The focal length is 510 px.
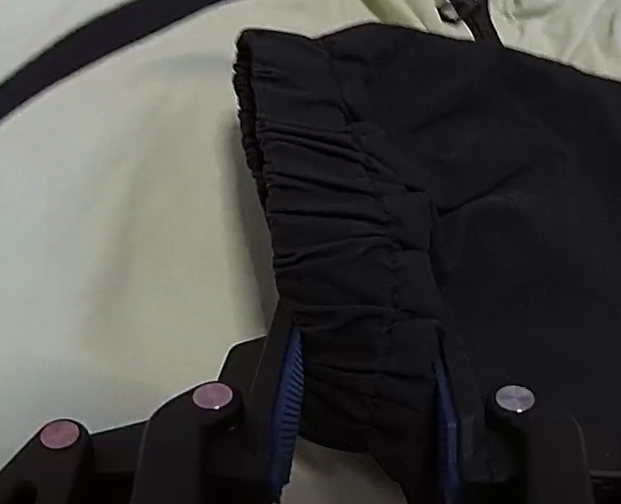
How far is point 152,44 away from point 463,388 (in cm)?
15.0

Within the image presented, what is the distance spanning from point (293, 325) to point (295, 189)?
34 mm

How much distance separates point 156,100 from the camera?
0.163 m

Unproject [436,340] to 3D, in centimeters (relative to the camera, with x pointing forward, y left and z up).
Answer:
(10.7, -2.7, -2.0)

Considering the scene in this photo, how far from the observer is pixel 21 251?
0.139m

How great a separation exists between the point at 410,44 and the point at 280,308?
9.4 centimetres

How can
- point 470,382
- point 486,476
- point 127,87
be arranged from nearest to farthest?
point 486,476, point 470,382, point 127,87

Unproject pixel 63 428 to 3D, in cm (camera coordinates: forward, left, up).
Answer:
(7.4, 4.1, -3.1)

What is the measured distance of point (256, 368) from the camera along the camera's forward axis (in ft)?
0.313

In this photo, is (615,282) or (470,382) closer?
(470,382)

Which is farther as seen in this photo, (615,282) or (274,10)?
(274,10)

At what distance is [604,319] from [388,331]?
0.083 metres

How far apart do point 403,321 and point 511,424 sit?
0.041 meters

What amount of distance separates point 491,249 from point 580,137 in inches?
2.26

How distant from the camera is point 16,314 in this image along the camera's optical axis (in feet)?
0.437

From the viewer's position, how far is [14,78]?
15.3 cm

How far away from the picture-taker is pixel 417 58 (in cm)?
14.9

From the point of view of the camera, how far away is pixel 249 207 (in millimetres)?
153

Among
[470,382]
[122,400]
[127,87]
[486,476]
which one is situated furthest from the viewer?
[127,87]

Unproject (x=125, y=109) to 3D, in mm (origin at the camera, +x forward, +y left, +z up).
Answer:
(157, 63, 46)

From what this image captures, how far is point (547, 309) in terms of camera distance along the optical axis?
0.457ft

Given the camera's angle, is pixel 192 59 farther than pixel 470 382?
Yes

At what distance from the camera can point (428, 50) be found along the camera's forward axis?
0.492ft
